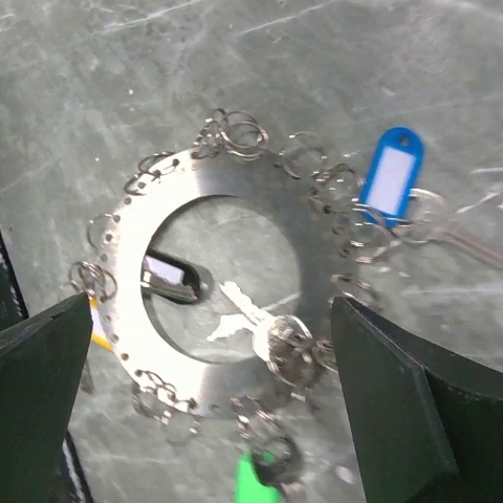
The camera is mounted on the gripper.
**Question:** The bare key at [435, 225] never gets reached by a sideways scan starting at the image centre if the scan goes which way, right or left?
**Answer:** left

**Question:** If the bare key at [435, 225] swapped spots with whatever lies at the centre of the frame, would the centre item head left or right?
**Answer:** right

